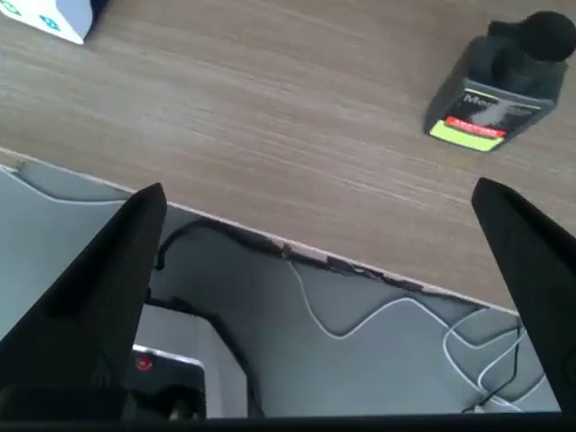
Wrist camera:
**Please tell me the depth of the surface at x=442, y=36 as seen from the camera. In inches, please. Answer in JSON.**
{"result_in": 14.1}

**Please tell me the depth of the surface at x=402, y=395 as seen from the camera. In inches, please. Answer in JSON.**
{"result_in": 38.3}

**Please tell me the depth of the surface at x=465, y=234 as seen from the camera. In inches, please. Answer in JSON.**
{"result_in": 12.8}

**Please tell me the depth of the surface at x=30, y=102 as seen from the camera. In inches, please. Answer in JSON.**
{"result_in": 14.9}

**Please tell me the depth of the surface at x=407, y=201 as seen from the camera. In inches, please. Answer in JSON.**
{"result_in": 13.1}

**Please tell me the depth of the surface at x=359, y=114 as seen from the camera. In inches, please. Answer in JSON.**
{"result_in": 13.8}

